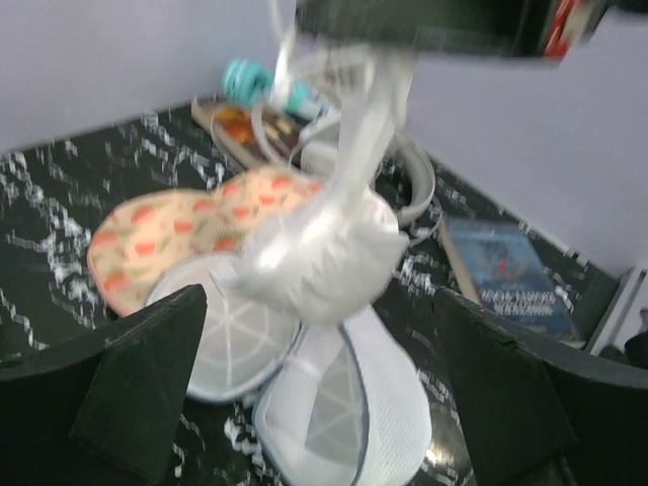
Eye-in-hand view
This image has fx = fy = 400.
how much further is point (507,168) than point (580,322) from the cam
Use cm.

16.4 centimeters

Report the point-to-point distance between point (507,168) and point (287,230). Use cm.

63.1 centimeters

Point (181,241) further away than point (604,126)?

no

